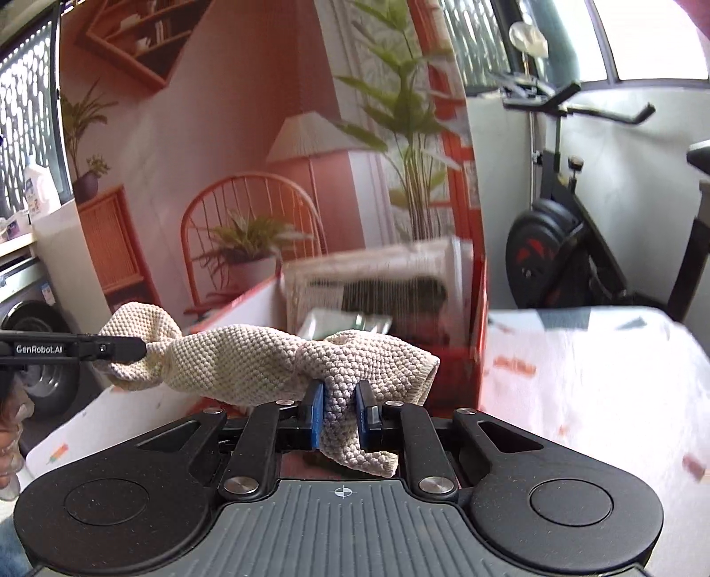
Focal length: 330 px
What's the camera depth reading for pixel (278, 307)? 0.504 m.
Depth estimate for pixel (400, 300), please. 0.417 m.
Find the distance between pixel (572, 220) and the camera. 0.822 m.
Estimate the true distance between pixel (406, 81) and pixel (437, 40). 0.195 m.
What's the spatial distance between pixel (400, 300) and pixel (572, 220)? 0.813 m.
